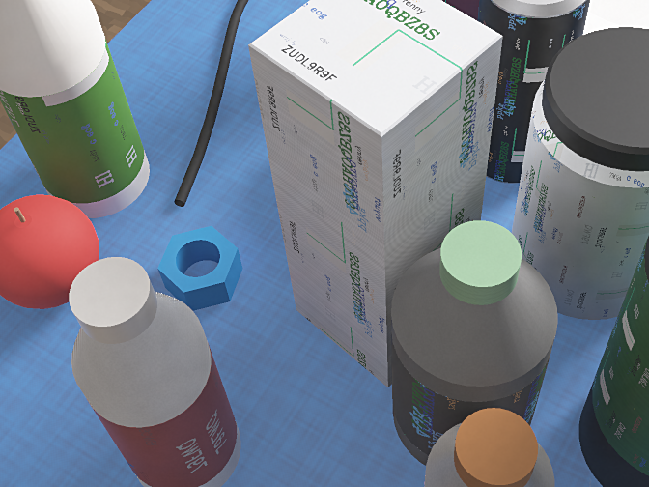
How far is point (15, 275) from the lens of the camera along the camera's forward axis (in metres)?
0.477

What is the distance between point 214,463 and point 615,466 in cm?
18.1

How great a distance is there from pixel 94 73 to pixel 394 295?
201 mm

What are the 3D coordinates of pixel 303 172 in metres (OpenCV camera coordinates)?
(-0.009, -0.029, 0.383)

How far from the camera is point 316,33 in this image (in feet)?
1.137

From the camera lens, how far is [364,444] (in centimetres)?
46.1

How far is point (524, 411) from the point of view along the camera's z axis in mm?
406

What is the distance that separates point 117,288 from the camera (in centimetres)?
34.3

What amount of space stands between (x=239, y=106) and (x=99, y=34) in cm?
13.5

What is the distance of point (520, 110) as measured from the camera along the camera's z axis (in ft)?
1.608

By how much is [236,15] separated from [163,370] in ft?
1.118

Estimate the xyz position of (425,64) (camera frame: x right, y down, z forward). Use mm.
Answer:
(36, -64, 334)

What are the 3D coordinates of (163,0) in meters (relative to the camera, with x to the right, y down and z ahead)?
(-0.113, -0.171, 0.658)

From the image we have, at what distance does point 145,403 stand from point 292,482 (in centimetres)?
11.7

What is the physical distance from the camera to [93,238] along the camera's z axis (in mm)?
501

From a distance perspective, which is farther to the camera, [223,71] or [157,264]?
[223,71]

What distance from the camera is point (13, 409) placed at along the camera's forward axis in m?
0.485

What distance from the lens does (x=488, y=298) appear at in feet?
1.145

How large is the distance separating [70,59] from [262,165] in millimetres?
146
